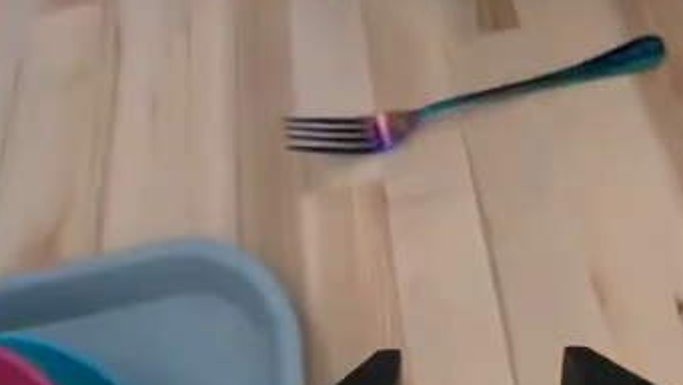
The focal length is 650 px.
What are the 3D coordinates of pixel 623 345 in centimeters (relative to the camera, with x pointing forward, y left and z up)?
(26.4, -12.3, -6.6)

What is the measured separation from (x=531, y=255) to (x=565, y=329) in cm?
4.0

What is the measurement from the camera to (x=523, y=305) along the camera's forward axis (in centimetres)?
28.7

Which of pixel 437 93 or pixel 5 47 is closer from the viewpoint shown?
pixel 437 93

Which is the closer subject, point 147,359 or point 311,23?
point 147,359

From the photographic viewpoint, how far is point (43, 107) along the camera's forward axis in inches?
17.76

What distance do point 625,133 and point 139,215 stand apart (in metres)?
0.267

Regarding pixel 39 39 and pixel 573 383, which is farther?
pixel 39 39

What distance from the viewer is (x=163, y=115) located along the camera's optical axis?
417 millimetres

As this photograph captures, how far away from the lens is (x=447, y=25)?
39.2cm

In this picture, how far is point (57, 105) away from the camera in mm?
449

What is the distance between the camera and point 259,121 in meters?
0.393

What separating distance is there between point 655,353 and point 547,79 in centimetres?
16.1

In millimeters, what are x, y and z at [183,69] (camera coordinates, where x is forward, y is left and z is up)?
(434, 96, 76)

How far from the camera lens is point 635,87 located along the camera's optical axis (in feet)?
1.087

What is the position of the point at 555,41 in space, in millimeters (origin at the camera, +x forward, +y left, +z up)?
(364, -121, 85)

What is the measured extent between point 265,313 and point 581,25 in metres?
0.236

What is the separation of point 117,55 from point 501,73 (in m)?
0.254

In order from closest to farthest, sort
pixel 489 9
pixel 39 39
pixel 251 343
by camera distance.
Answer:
pixel 251 343
pixel 489 9
pixel 39 39

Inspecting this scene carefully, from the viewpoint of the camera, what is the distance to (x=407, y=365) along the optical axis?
289 mm

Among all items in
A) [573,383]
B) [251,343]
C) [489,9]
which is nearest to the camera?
[573,383]

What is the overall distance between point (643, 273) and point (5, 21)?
468 mm

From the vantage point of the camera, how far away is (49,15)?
0.501 metres
